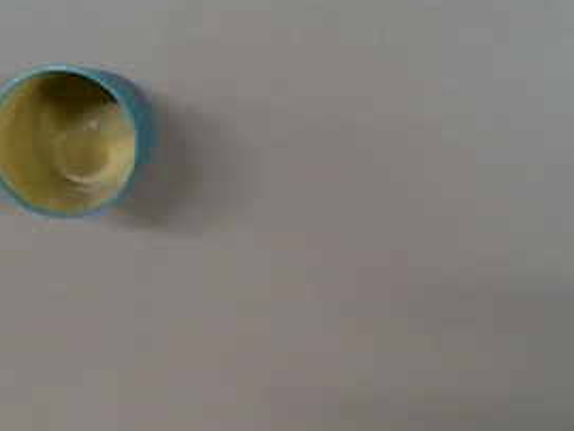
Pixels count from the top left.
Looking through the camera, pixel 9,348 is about 54.7cm away.
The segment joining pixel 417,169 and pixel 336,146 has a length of 5.4cm.
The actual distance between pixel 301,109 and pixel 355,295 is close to 12.6cm.
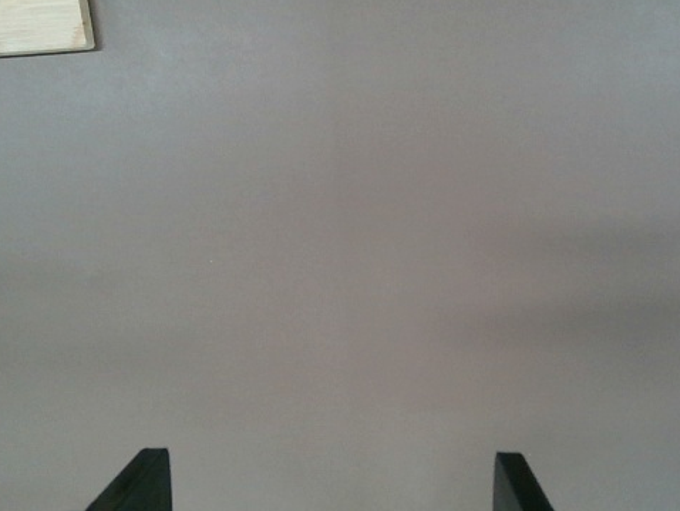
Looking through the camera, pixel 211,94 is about 55.5cm away.
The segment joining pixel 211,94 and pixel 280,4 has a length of 11.0cm.
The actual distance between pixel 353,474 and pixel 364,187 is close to 34.1cm.
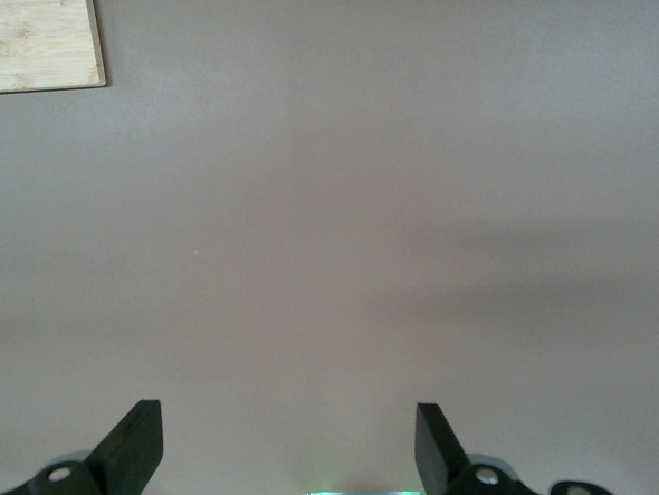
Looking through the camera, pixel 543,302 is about 60.0cm away.
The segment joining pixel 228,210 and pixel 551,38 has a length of 44.9cm.
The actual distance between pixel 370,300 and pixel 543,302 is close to 24.0cm.
